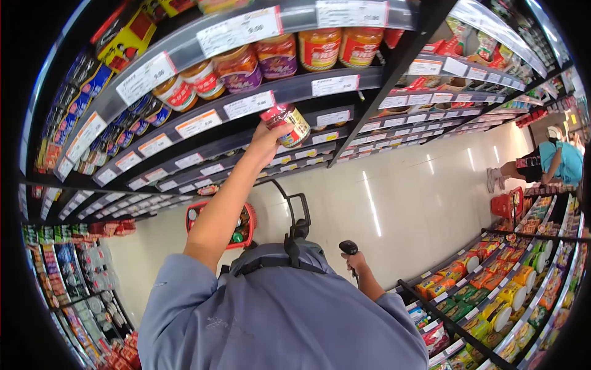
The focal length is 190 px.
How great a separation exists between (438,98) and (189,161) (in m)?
0.81

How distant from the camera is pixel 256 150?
0.36m

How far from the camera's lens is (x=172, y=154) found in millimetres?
442

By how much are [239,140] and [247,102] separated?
0.652 ft

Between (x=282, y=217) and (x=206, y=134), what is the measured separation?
1.07m

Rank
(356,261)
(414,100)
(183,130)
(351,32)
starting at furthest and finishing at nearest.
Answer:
(356,261), (414,100), (183,130), (351,32)

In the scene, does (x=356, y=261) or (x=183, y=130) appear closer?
(x=183, y=130)

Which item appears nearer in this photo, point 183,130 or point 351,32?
point 351,32

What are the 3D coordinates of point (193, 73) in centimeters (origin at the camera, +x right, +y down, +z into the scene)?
(-18.0, -17.2, 21.6)

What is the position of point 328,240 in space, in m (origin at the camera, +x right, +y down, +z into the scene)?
(0.139, 0.405, 1.319)

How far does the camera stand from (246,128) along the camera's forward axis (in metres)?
0.47

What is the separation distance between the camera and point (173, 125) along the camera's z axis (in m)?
0.29

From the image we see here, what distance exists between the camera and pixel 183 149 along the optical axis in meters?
0.44

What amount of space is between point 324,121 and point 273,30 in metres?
0.35

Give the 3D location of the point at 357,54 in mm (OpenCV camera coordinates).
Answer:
(84, -224, 262)

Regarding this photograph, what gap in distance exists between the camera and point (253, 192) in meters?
1.38

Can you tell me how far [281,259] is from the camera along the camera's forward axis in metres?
0.40

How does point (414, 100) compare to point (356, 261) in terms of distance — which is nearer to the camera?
point (414, 100)

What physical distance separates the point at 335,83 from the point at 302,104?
14.9 cm

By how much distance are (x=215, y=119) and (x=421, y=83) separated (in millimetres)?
516

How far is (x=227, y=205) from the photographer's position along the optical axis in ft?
1.17

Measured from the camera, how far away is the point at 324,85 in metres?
0.32

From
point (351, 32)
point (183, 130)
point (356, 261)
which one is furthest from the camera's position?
point (356, 261)
